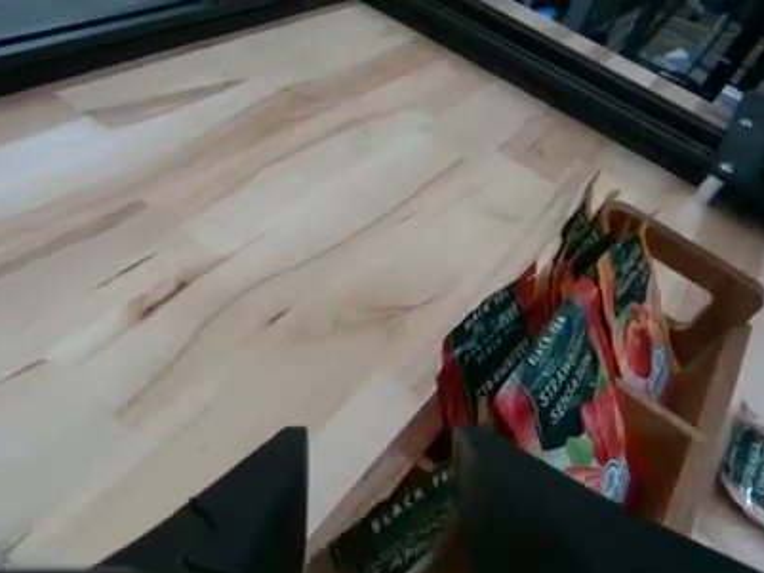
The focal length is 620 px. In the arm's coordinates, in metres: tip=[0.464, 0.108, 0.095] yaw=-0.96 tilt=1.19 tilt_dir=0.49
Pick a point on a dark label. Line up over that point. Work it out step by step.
Dark label: at (387, 549)
Where the gripper would land: (361, 498)
Gap right in the image ≈ 0.005 m
Gap up in the image ≈ -0.008 m
Image right, in the arm's axes = (cos(yaw), sin(yaw)) = (cos(-0.96), sin(-0.96)) = (0.574, -0.819)
Image up, in the arm's axes = (-sin(yaw), cos(yaw)) = (0.819, 0.574)
Move = gap right * image right + gap up * image up = 0.005 * (0.574, -0.819) + (-0.008) * (0.819, 0.574) = (-0.004, -0.009) m
New position = tip + move = (0.464, 0.108) + (-0.004, -0.009) = (0.460, 0.099) m
Distance to move = sqrt((-0.004)^2 + (-0.009)^2) = 0.010 m
Lined up before moving (within 0.02 m)? 0.010 < 0.02, so yes
